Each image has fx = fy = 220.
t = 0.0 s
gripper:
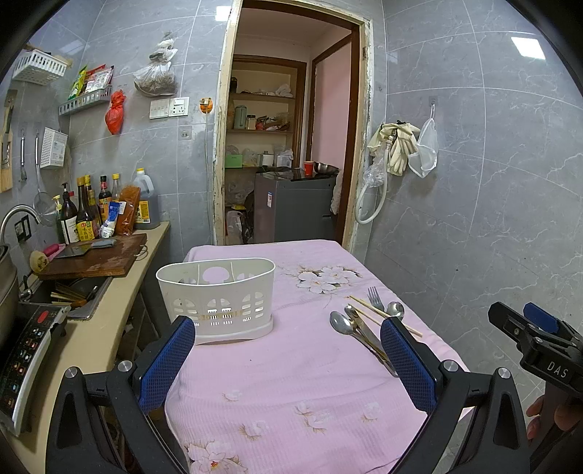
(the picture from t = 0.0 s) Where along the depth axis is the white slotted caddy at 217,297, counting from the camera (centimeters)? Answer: 31.1 centimeters.
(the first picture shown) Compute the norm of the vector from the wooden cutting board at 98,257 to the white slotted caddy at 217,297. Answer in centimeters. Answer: 49.8 centimeters.
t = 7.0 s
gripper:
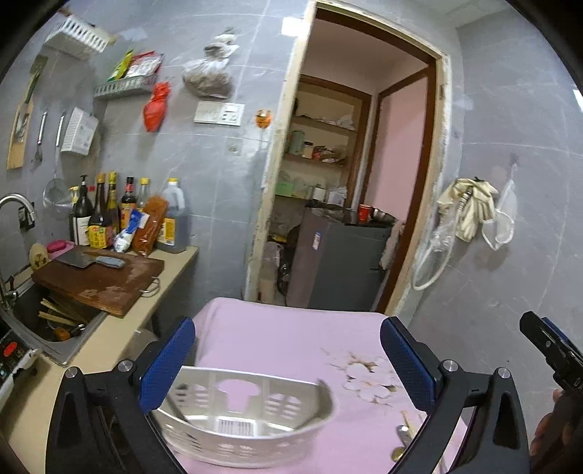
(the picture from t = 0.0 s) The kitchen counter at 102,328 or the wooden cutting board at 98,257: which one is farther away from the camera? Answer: The wooden cutting board.
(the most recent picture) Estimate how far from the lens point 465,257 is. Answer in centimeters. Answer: 73.5 centimeters.
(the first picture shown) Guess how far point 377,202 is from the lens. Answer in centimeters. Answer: 111.5 centimeters.
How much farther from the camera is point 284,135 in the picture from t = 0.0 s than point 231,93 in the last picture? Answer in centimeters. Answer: 152.1 centimeters.
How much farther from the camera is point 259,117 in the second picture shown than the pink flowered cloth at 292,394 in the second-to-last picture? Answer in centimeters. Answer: 39.0 centimeters.
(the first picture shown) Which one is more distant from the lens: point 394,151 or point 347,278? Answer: Point 394,151.
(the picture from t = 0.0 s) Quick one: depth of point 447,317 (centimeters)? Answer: 74.6 centimeters.
